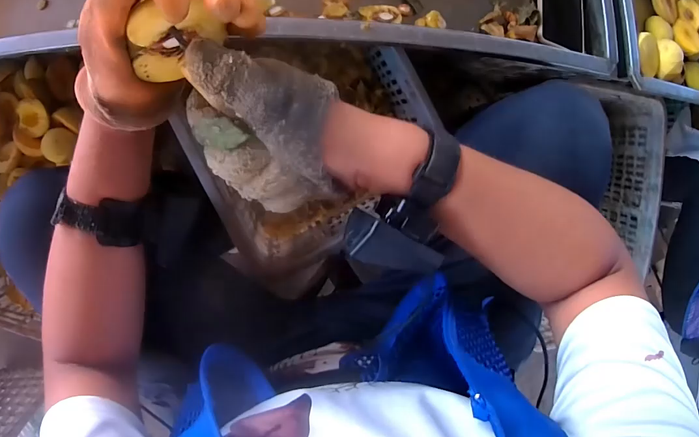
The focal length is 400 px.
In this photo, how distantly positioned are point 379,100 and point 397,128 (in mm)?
483

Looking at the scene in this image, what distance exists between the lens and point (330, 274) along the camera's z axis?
2.110 ft

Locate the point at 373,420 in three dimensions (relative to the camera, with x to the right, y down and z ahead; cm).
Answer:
(2.1, 14.4, 26.1)

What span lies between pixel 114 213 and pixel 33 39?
0.800 ft

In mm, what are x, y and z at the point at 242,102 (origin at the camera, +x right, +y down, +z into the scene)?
(-61, -66, 217)

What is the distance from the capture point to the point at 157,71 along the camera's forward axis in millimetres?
224

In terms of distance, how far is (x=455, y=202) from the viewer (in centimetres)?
27.2

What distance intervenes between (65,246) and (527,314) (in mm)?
469

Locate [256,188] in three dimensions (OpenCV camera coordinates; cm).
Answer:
(-6.1, -1.9, 25.8)

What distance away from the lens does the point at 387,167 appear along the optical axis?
251 mm

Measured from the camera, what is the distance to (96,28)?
17.5 cm

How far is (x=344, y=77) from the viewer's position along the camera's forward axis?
0.653 m

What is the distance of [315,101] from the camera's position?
0.226 meters

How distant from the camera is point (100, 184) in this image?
0.817ft

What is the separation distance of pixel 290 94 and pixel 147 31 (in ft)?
0.312

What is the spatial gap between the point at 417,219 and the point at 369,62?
0.510 meters

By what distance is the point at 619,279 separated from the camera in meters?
0.288
